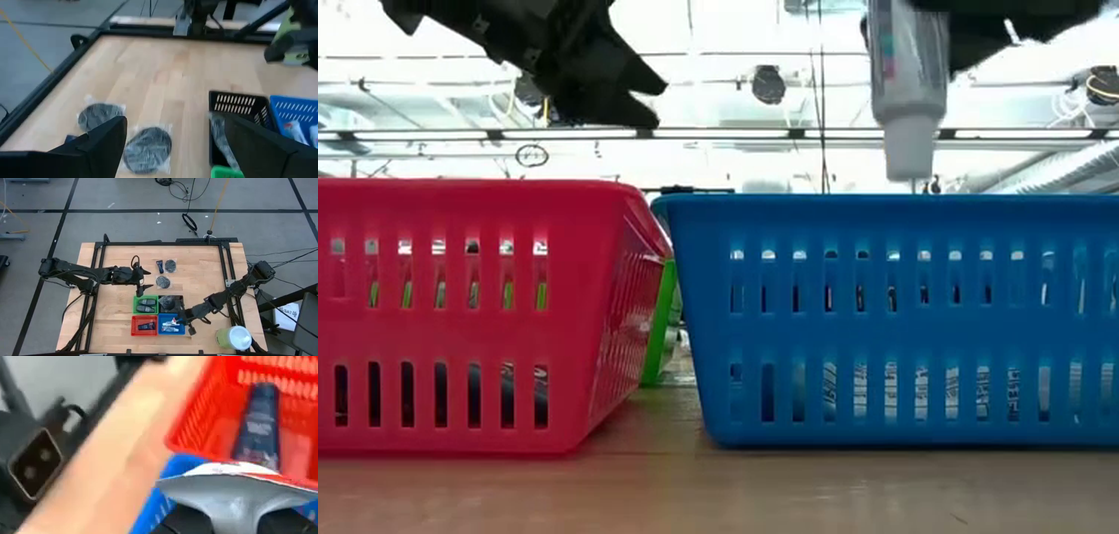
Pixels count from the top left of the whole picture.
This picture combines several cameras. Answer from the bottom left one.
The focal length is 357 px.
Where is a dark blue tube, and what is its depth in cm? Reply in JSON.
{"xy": [258, 422], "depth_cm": 28.9}
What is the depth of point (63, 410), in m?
0.299
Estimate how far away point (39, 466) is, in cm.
26.2
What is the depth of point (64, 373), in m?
1.687
